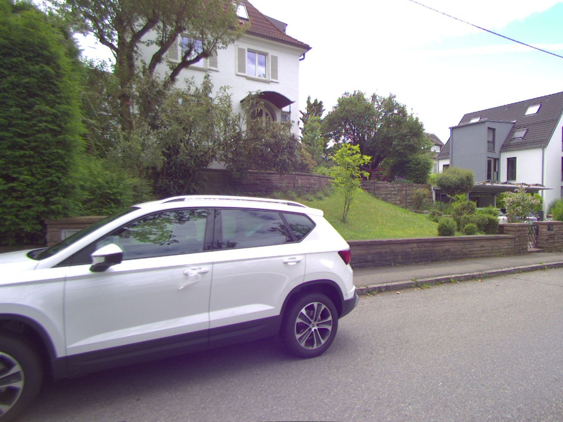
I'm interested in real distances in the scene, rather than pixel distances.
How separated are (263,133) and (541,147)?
33.0m

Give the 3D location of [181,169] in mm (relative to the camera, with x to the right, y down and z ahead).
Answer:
(-2917, -1181, 10374)

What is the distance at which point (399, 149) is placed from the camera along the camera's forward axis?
17.1 m

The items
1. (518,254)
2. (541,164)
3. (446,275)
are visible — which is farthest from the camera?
(541,164)

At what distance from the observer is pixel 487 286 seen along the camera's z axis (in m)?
6.77

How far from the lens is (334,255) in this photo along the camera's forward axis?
3.80 m

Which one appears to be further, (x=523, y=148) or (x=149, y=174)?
(x=523, y=148)

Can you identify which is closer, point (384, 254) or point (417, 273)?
point (417, 273)

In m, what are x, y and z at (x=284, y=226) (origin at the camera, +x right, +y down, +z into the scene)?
(0.03, 0.16, 3.68)

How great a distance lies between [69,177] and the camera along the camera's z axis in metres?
5.75

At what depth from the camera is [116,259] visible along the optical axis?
9.18ft

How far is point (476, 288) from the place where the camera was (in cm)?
670

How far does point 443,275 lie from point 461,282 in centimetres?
40

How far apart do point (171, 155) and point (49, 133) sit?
467cm

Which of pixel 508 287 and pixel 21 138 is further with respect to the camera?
pixel 508 287

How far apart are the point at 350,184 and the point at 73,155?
7029 millimetres

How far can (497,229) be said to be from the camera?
1191 cm

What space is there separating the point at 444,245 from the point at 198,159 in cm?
763

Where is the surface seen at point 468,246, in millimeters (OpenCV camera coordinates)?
(5727, 1041, 10271)

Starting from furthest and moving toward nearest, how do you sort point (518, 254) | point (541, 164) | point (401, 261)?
1. point (541, 164)
2. point (518, 254)
3. point (401, 261)

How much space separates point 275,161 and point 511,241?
8.42 meters

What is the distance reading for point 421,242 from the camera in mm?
9299

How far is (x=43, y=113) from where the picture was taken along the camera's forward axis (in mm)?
5427
